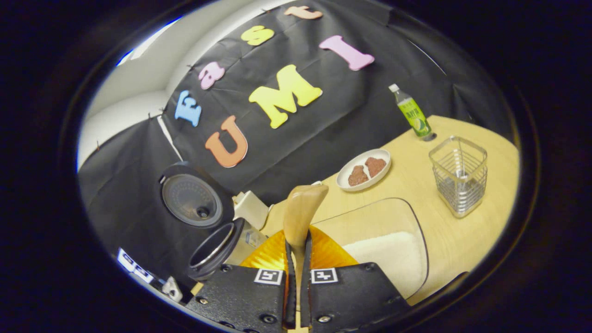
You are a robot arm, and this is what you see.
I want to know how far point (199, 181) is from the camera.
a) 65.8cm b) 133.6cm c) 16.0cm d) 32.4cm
d
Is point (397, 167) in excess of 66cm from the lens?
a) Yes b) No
b
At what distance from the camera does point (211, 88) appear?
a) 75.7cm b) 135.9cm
a
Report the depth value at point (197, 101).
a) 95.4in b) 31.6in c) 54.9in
b
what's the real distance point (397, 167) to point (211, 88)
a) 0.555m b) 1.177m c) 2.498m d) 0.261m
b
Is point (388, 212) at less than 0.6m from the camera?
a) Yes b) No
a
